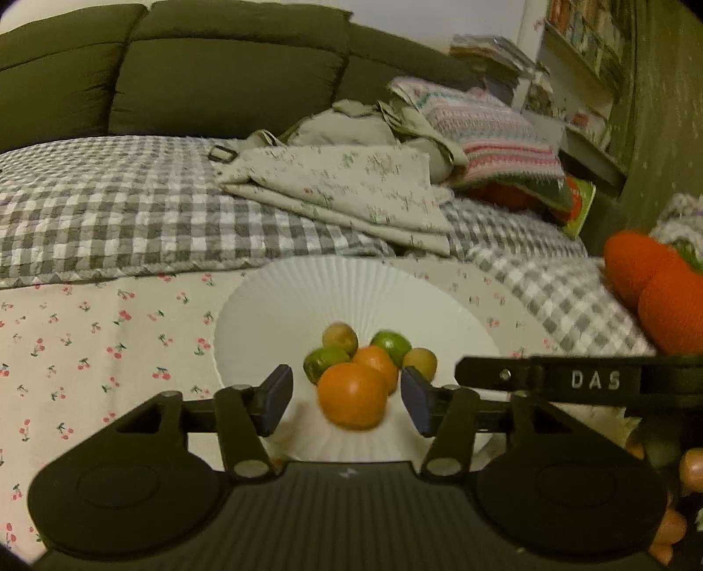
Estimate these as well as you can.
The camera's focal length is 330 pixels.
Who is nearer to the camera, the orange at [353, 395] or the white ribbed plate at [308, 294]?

orange

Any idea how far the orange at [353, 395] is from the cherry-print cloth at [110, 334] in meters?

0.197

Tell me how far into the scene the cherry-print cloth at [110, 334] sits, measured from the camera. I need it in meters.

0.211

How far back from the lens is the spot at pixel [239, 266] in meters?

0.309

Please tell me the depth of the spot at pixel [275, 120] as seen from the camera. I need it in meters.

0.683

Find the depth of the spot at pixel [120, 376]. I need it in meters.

0.187

